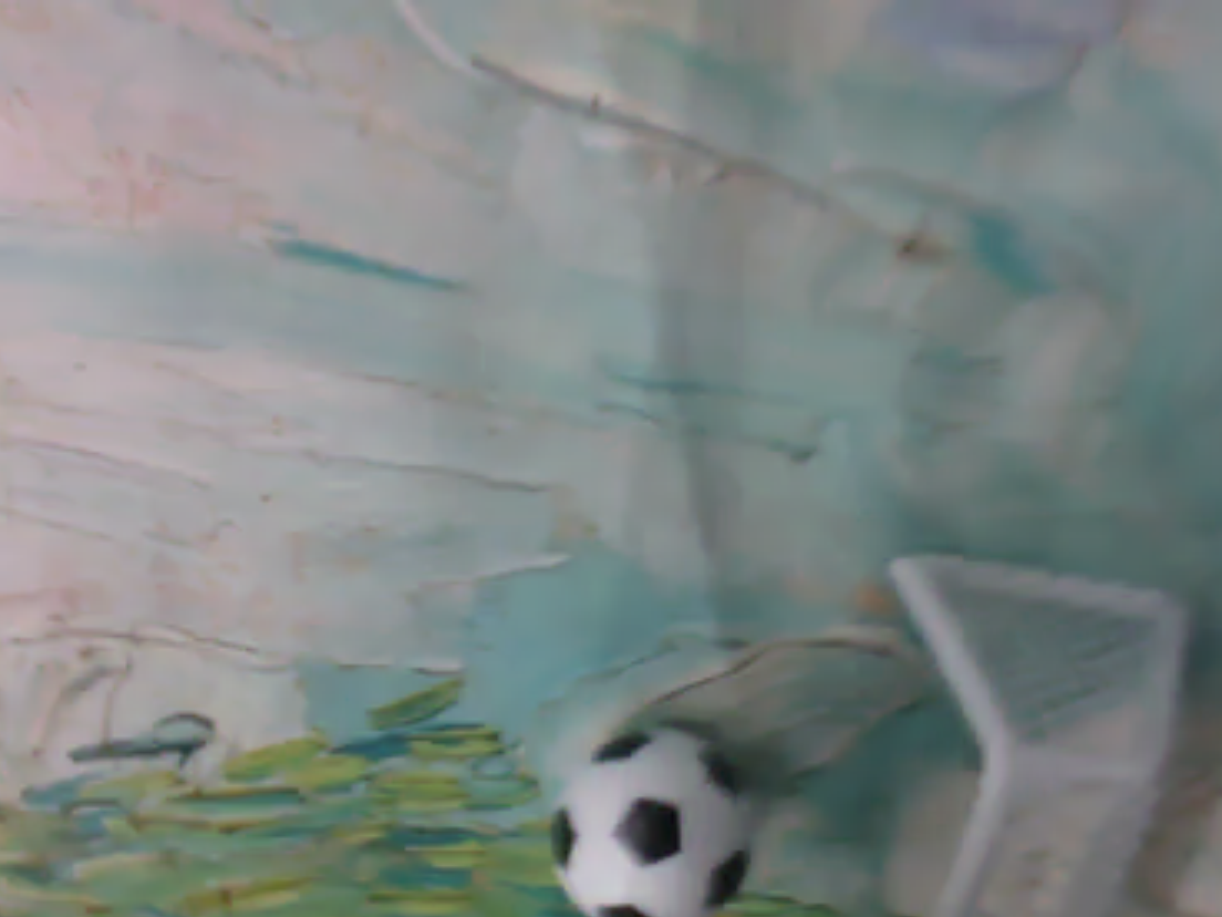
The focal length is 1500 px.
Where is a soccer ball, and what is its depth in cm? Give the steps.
Pixel: (652, 818)
Opposite edges: (552, 832), (752, 832)
Size in the image = 752 - 552 = 200 px
Real size ≈ 3.5 cm
Distance from the camera = focal length * real size / size in the image = 1500 * 3.5 / 200 = 26.2 cm
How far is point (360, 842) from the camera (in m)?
0.287
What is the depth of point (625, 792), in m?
0.257
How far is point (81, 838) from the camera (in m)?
0.292
